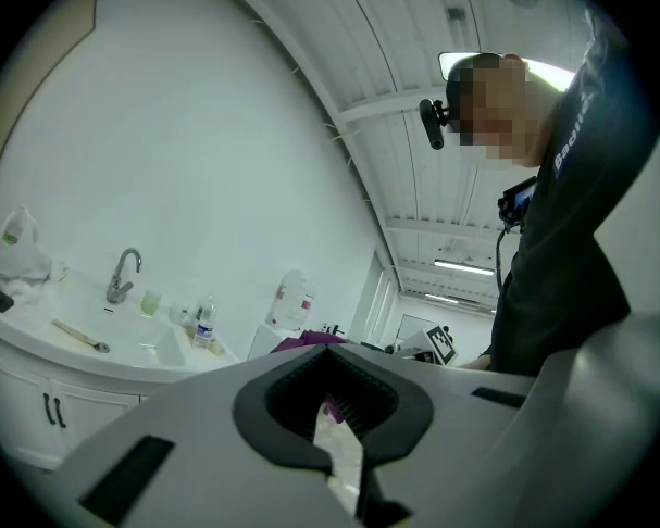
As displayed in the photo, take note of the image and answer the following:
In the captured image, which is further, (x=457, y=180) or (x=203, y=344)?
(x=457, y=180)

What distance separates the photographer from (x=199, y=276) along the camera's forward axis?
75.7 centimetres

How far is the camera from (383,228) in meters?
2.964

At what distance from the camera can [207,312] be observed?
0.561 m

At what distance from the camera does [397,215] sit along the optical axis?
279.2cm

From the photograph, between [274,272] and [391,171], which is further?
[391,171]

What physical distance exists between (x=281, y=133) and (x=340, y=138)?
943 mm

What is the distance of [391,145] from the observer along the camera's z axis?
1605 mm

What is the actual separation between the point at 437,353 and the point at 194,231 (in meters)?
1.040

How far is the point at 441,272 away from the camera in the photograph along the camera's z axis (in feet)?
12.579

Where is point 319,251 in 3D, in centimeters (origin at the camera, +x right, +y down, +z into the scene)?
(-11.1, -12.8, 166.1)

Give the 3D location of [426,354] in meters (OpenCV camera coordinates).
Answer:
(0.122, 0.114, 0.174)

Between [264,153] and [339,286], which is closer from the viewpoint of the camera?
[264,153]

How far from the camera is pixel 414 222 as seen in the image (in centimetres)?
268.7

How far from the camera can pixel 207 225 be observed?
757 millimetres

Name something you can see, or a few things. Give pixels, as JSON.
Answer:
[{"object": "sink cabinet", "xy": [24, 406]}]

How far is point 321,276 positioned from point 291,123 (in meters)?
1.468

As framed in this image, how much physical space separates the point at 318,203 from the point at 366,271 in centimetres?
177.1
